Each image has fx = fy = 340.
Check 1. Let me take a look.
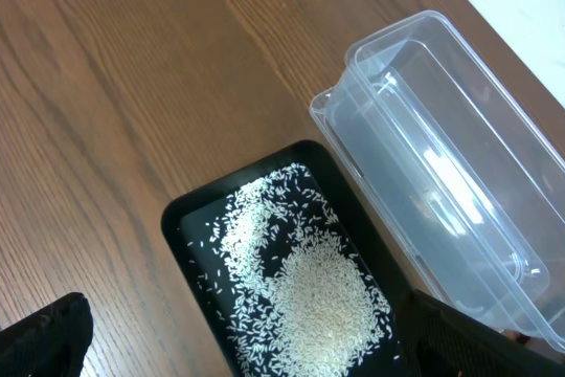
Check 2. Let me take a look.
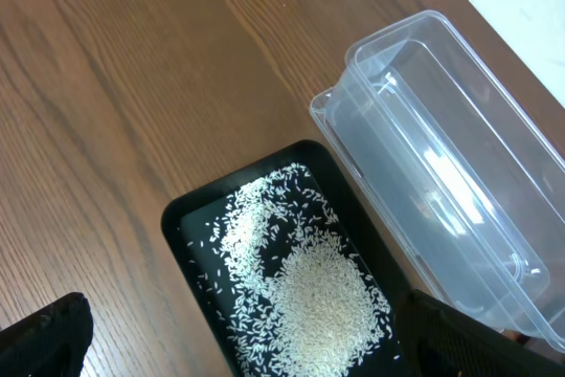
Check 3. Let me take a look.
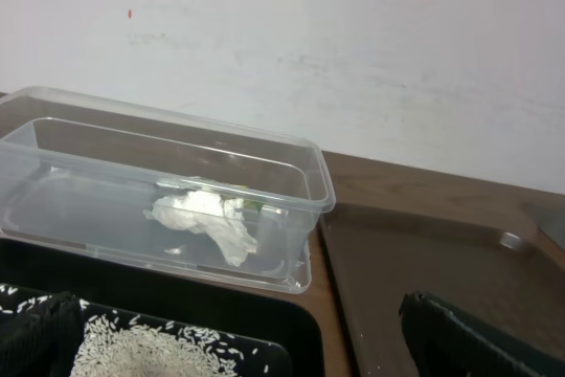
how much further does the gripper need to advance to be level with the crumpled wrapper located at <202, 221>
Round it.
0.18 m
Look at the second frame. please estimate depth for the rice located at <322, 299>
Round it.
0.35 m
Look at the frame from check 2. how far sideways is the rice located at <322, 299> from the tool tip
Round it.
Right: 0.08 m
